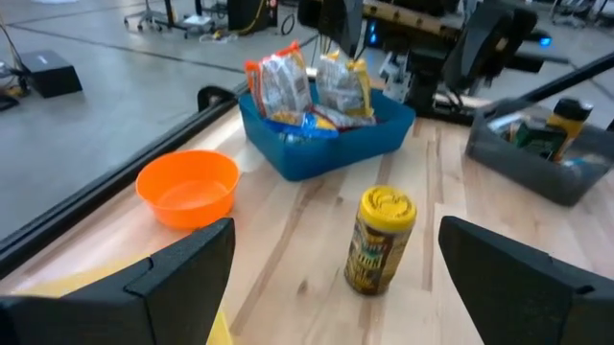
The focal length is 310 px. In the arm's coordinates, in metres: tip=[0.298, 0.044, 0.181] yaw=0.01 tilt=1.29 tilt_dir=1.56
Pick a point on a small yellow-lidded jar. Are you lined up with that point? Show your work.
Small yellow-lidded jar: at (387, 210)
Where the gripper would land if lowered vertically: below the image
Gap right in the image ≈ 0.059 m
Gap up in the image ≈ 0.114 m
Image right, in the arm's axes = (cos(yaw), sin(yaw)) = (cos(0.01), sin(0.01)) = (1.000, 0.010)
Image up, in the arm's axes = (-sin(yaw), cos(yaw)) = (-0.010, 1.000)
Move = gap right * image right + gap up * image up = 0.059 * (1.000, 0.010) + 0.114 * (-0.010, 1.000) = (0.058, 0.115) m
New position = tip + move = (0.298, 0.044) + (0.058, 0.115) = (0.356, 0.159) m
Length of the move = sqrt(0.058^2 + 0.115^2) = 0.129 m
Lined up (within 0.02 m)? 0.129 >= 0.02, so no
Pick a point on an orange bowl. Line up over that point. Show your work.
Orange bowl: at (186, 182)
Where the gripper would land if lowered vertically: below the image
Gap right in the image ≈ -0.168 m
Gap up in the image ≈ 0.259 m
Image right, in the arm's axes = (cos(yaw), sin(yaw)) = (cos(0.01), sin(0.01)) = (1.000, 0.010)
Image up, in the arm's axes = (-sin(yaw), cos(yaw)) = (-0.010, 1.000)
Move = gap right * image right + gap up * image up = -0.168 * (1.000, 0.010) + 0.259 * (-0.010, 1.000) = (-0.171, 0.257) m
New position = tip + move = (0.298, 0.044) + (-0.171, 0.257) = (0.127, 0.301) m
Length of the move = sqrt((-0.171)^2 + 0.257^2) = 0.309 m
Already lined up (within 0.02 m)? 0.309 >= 0.02, so no
